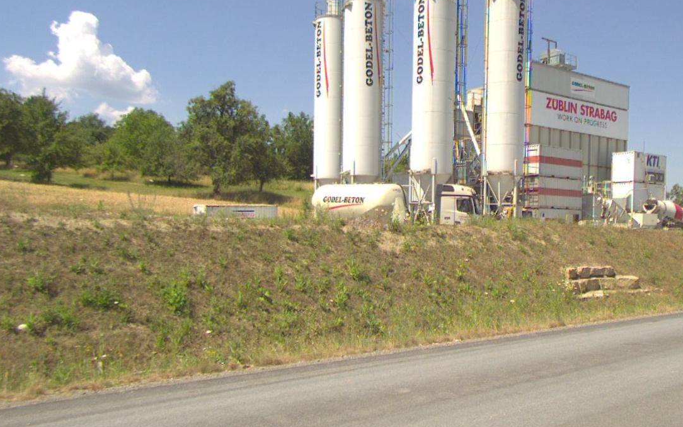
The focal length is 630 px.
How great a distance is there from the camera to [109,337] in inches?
373

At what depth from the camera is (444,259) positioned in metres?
16.5

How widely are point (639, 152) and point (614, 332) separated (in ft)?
181

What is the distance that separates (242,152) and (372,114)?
25.2 meters

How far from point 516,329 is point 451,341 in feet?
6.89

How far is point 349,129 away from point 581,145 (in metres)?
28.5

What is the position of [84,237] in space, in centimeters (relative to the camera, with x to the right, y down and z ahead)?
(-463, 43, 1173)

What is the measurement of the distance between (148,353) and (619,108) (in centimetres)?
6410

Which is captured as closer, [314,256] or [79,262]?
[79,262]

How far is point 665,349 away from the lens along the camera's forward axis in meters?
8.69

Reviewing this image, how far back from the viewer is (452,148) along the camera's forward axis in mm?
41990

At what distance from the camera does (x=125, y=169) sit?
80.7 meters

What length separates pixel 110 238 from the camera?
1202 centimetres

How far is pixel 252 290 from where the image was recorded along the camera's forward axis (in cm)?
1224

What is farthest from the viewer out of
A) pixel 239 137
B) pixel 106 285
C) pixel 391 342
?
pixel 239 137

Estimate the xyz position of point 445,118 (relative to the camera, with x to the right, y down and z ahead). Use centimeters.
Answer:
(696, -606, 4149)

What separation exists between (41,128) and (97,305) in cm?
6495

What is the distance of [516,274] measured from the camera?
56.5ft

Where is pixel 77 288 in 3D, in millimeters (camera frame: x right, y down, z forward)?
(-4240, 1182, 10468)

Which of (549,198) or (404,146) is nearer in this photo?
(404,146)

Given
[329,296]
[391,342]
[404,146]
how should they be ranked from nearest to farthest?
[391,342]
[329,296]
[404,146]

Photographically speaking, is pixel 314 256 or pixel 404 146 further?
pixel 404 146

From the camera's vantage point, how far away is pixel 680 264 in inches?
926
